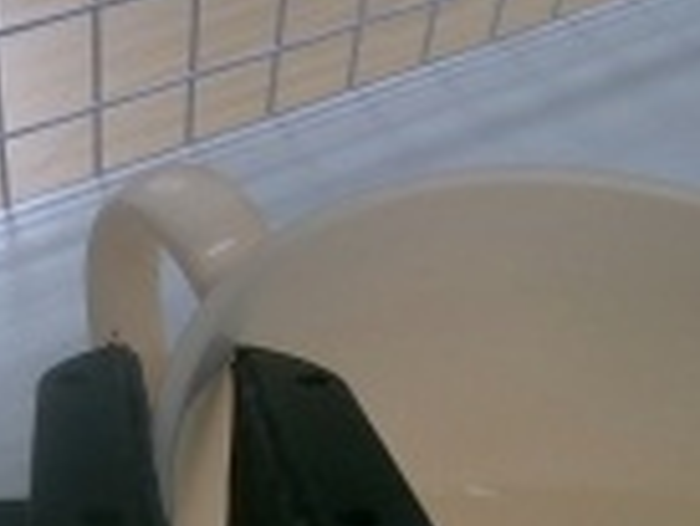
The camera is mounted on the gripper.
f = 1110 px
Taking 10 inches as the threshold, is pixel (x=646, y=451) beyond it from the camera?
No.
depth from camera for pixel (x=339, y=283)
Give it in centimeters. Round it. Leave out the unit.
15
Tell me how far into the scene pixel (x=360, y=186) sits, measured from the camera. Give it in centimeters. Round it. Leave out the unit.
28
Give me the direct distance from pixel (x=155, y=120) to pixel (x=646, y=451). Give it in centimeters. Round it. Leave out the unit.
17
